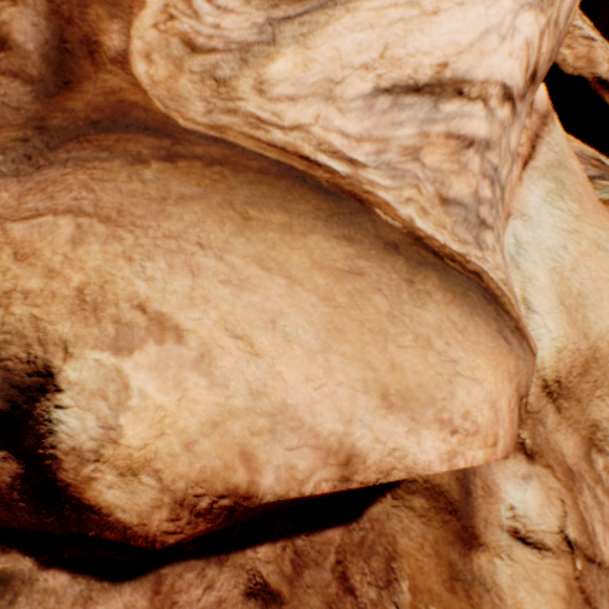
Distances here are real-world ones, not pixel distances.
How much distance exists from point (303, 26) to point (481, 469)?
16.4 feet

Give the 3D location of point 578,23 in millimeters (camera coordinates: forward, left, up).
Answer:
(11818, -6233, 6346)

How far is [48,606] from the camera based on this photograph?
4614mm

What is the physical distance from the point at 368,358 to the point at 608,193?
6.94 m

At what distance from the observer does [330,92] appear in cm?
453

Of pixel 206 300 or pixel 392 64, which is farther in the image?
pixel 392 64

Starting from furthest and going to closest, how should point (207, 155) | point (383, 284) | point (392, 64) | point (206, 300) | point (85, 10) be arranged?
point (85, 10) > point (392, 64) > point (207, 155) > point (383, 284) > point (206, 300)

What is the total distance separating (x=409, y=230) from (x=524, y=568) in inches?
153

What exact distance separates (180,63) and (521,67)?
3.24 meters

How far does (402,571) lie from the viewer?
4.56 metres

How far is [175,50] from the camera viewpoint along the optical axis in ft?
16.2

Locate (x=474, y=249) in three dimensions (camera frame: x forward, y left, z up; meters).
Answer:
(3.86, -1.36, 0.42)

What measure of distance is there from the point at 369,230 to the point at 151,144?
206 centimetres

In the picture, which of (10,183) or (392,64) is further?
(392,64)

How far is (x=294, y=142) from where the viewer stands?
427cm

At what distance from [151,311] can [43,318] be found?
2.36 ft

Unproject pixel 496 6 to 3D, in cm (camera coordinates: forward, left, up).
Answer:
(442, -164, 254)

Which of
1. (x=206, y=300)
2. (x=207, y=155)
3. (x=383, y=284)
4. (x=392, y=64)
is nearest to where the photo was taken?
(x=206, y=300)

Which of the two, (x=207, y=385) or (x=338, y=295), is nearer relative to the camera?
(x=207, y=385)

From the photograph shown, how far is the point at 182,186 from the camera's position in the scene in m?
3.69

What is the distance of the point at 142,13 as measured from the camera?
5.03m

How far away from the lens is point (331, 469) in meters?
2.90

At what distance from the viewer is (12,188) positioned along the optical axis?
3964 mm
